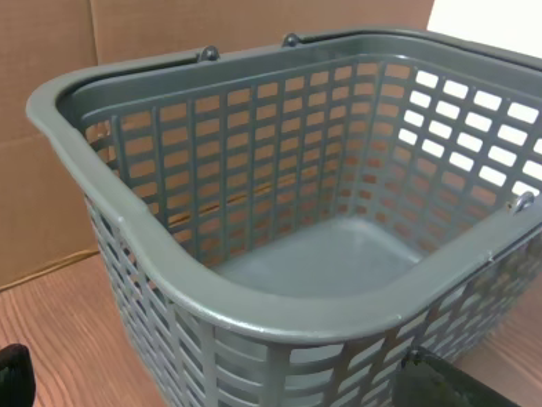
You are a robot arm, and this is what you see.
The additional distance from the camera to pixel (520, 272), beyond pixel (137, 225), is 168 mm.
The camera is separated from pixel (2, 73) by 389 mm.
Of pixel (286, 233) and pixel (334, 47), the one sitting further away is pixel (286, 233).
